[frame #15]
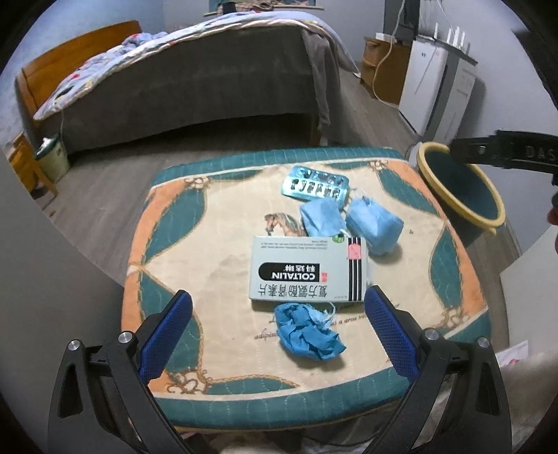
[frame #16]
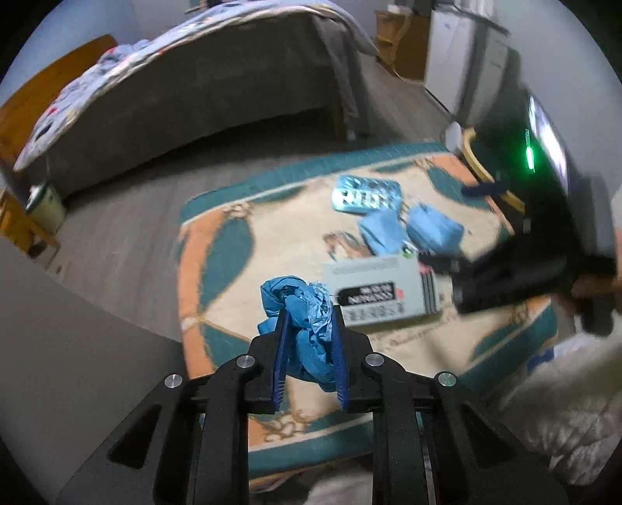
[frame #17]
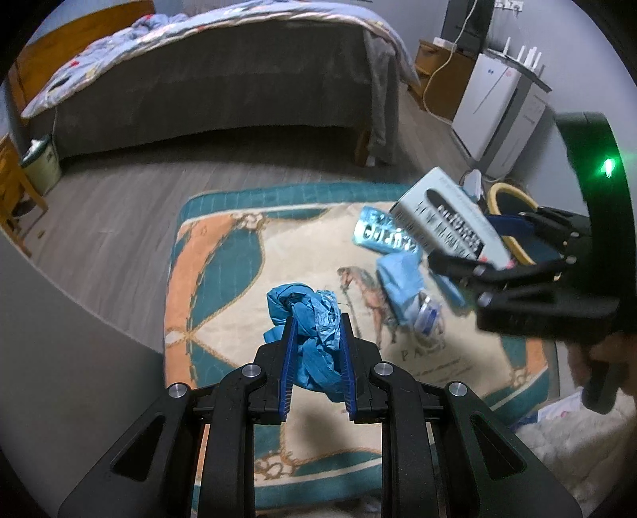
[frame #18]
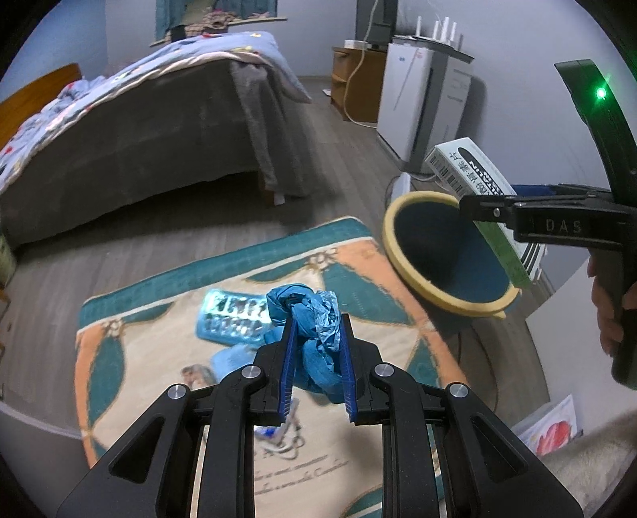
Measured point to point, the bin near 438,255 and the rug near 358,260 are 269 mm apart.
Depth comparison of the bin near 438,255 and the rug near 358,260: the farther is the bin.
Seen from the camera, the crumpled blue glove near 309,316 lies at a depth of 117 mm.
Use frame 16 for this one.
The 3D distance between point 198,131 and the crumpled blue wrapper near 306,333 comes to 870 mm.
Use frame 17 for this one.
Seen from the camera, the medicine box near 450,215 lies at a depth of 163 mm.
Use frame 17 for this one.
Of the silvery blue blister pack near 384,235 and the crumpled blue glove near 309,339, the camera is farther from the silvery blue blister pack.
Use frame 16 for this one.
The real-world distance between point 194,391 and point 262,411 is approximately 24 mm.
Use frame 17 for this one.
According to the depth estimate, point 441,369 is 241 mm from the camera.
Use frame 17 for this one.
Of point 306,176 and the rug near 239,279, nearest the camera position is the rug near 239,279.
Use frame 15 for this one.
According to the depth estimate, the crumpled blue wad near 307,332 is 180 mm from the camera.
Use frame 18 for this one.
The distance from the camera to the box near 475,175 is 155 mm.
